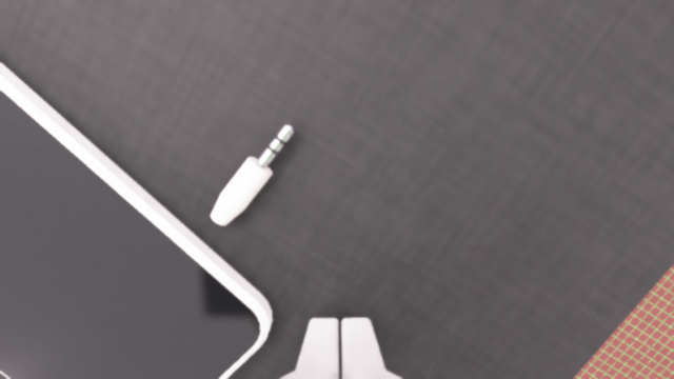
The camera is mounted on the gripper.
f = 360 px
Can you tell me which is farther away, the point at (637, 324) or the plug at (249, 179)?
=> The point at (637, 324).
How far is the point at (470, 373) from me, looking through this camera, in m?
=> 0.116 m.
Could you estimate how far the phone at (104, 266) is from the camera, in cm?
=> 10.3 cm.
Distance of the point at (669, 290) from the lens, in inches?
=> 41.5 in.
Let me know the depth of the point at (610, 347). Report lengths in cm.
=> 109.7 cm.
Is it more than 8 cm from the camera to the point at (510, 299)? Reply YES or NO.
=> YES.
